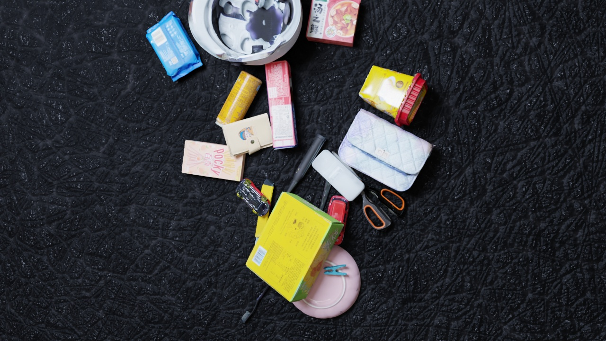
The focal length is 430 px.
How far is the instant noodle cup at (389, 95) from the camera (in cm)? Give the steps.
Edges: (366, 78), (420, 105)
Physical size ≈ 13.9 cm
Apparent size = √((420 - 366)² + (105 - 78)²) = 60 px
Depth = focal length · physical size / apparent size = 430 · 13.9 / 60 = 99.6 cm
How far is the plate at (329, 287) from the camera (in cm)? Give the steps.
Edges: (351, 255), (308, 315)
Physical size ≈ 18.2 cm
Apparent size = √((351 - 308)² + (315 - 255)²) = 74 px
Depth = focal length · physical size / apparent size = 430 · 18.2 / 74 = 105.8 cm
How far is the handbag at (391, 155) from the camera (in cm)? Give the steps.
Edges: (347, 132), (420, 170)
Physical size ≈ 19.4 cm
Apparent size = √((420 - 347)² + (170 - 132)²) = 82 px
Depth = focal length · physical size / apparent size = 430 · 19.4 / 82 = 101.7 cm
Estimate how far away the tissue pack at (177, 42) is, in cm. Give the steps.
Edges: (159, 21), (188, 73)
Physical size ≈ 15.0 cm
Apparent size = √((188 - 159)² + (73 - 21)²) = 60 px
Depth = focal length · physical size / apparent size = 430 · 15.0 / 60 = 107.5 cm
